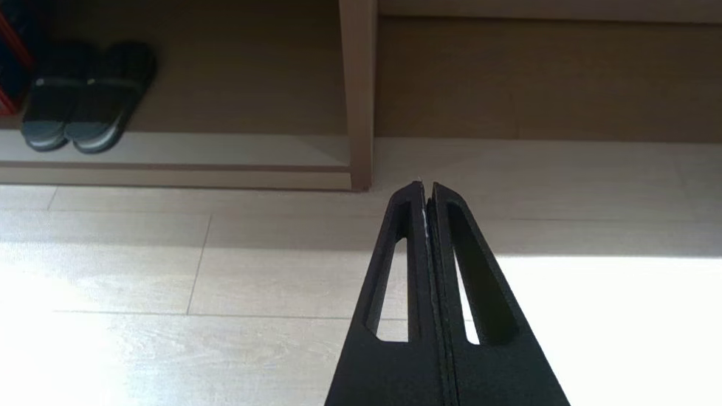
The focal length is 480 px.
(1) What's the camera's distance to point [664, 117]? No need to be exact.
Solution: Around 0.99 m.
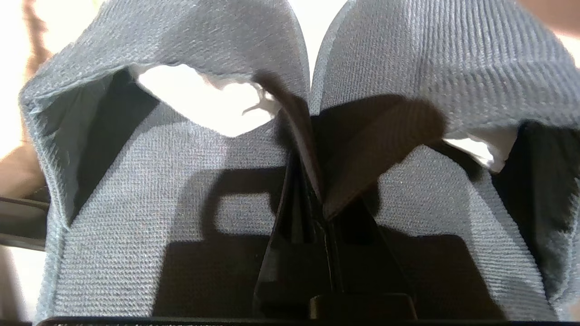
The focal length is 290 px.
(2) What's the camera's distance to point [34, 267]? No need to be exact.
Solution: Around 0.27 m.
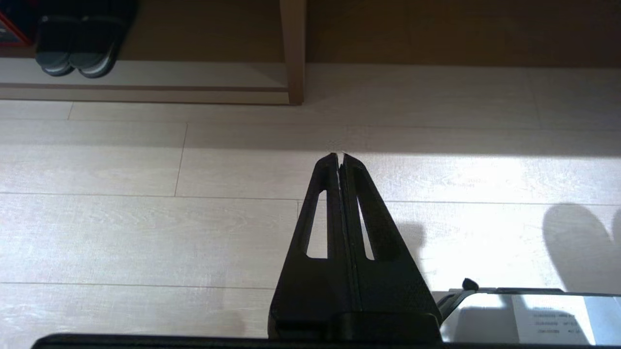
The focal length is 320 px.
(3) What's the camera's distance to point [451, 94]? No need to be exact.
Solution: Around 0.83 m.
